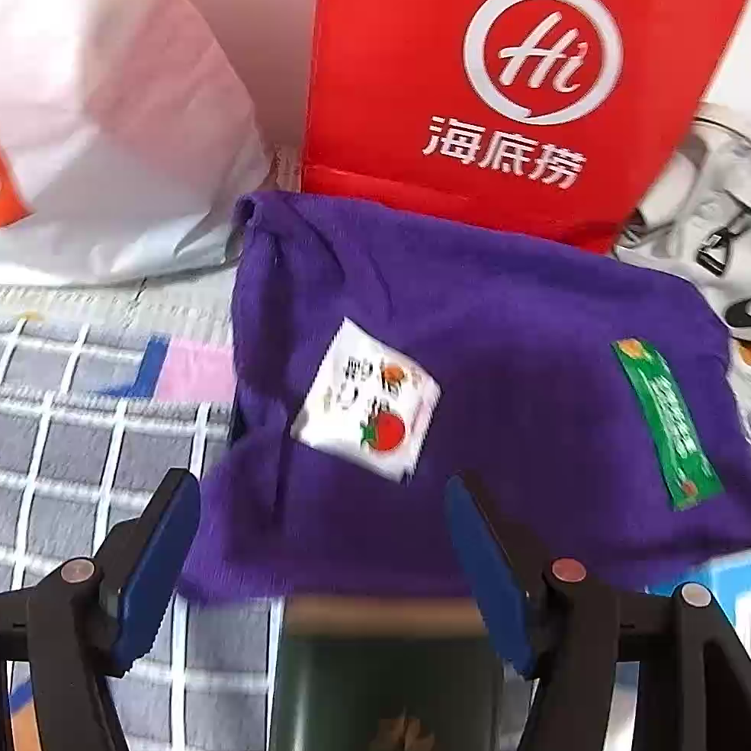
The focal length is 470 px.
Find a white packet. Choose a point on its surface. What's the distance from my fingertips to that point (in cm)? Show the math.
Where the fingertips would meet: at (321, 480), depth: about 13.1 cm
White packet: at (367, 412), depth: about 22.7 cm
Forward = object depth - fingertip depth = 22.7 - 13.1 = 9.6 cm
Right of the fingertips: about 2.2 cm
Down from the fingertips: about -0.8 cm
Distance = sqrt(forward^2 + right^2 + down^2) = sqrt(9.6^2 + 2.2^2 + (-0.8)^2) = 9.9 cm
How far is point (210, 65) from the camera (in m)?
0.187
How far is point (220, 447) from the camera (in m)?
0.218
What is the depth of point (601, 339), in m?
0.283
